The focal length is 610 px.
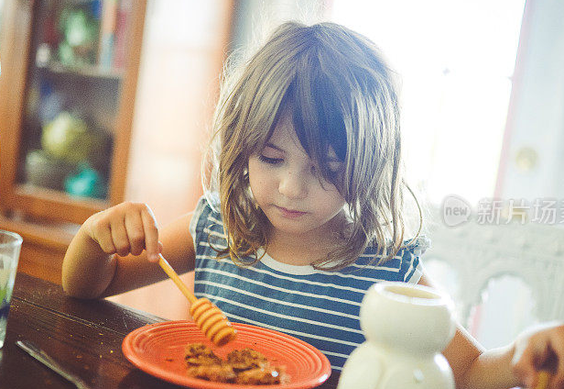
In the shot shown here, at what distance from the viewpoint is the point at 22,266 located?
2159mm

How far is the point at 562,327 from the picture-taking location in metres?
0.52

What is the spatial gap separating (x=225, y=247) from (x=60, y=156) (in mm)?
1448

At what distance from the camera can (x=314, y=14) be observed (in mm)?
2070

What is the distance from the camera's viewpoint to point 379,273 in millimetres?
1011

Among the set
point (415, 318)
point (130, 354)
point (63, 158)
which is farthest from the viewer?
point (63, 158)

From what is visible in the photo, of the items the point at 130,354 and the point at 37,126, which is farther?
the point at 37,126

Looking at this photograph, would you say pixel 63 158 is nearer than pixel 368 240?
No

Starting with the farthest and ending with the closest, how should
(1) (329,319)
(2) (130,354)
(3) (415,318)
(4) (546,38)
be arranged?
(4) (546,38)
(1) (329,319)
(2) (130,354)
(3) (415,318)

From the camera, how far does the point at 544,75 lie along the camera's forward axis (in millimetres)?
1851

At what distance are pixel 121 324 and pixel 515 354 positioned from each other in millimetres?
501

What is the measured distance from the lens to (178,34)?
6.69 ft

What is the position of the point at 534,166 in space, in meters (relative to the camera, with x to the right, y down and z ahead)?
(0.78, -0.09, 1.87)

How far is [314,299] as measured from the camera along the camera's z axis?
998 mm

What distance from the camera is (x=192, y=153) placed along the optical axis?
2193 mm

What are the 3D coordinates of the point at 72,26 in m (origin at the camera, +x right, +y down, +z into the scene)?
(-0.78, -0.62, 2.27)

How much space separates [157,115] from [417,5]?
953 millimetres

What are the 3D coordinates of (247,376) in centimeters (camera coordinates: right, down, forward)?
(-3, 18, 58)

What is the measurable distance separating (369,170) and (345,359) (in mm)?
296

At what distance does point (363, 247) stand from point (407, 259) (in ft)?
0.27

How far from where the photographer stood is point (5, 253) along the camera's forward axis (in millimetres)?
605

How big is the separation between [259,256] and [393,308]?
0.58 metres

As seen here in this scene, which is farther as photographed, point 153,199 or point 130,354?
point 153,199
